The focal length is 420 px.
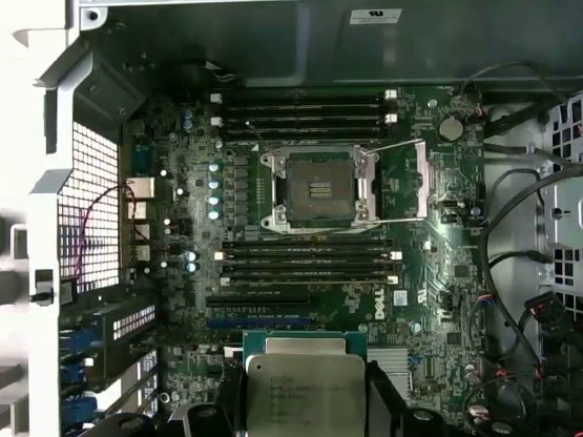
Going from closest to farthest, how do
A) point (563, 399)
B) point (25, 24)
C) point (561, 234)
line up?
point (25, 24) → point (561, 234) → point (563, 399)

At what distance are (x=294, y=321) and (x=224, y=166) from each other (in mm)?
149

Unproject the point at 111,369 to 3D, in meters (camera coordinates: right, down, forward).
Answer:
(-0.117, 0.098, 0.263)

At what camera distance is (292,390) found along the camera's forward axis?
0.14 meters

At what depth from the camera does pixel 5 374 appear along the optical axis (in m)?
0.36

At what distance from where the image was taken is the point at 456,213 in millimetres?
364

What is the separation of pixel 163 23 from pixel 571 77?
1.085 ft

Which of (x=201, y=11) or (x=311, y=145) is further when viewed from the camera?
(x=311, y=145)

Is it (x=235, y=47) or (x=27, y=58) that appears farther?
(x=235, y=47)

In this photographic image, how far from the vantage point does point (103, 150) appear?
0.985 feet

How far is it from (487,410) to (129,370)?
0.980 feet

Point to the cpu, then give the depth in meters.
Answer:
[304, 406], 0.142 meters

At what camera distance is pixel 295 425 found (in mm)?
141

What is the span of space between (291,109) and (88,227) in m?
0.20

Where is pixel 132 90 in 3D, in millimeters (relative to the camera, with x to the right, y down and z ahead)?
(-115, -92, 301)

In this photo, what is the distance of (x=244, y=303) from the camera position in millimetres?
359

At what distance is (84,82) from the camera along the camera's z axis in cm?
23.9

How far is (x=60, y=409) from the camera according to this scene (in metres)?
0.21
